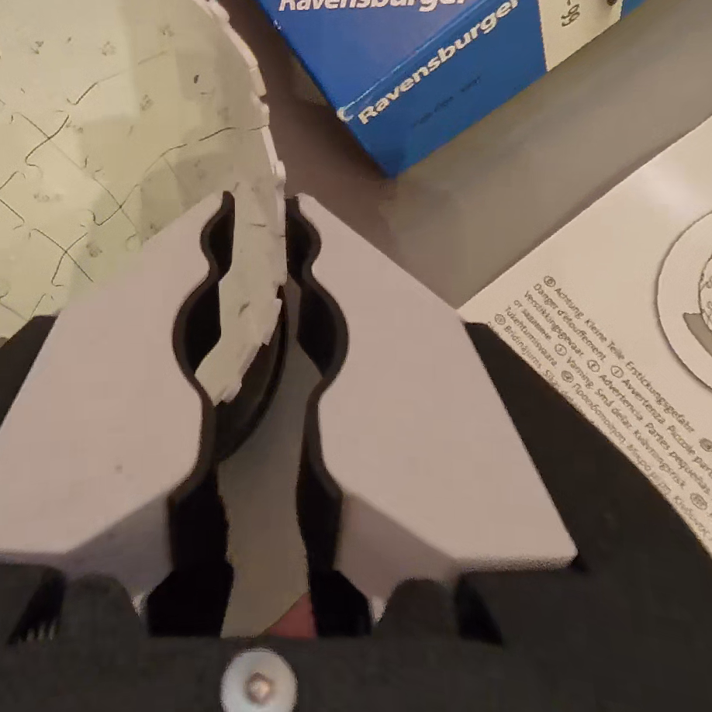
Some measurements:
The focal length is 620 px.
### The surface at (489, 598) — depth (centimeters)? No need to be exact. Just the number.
7

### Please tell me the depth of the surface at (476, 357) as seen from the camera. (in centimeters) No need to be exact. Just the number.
9

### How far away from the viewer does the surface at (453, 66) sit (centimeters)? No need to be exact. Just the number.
14

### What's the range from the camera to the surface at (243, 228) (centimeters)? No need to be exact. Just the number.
15

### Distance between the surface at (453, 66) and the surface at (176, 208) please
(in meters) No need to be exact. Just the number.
0.09

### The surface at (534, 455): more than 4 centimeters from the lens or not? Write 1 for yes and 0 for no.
1

